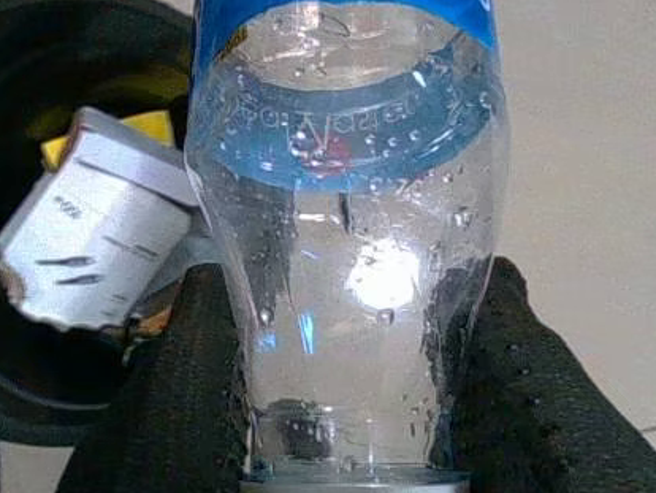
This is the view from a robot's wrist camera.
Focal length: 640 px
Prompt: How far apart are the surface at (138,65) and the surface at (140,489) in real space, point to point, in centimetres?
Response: Roughly 40.6cm

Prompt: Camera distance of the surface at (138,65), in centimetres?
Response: Roughly 42.0cm

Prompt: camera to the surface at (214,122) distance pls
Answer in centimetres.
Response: Roughly 9.1cm

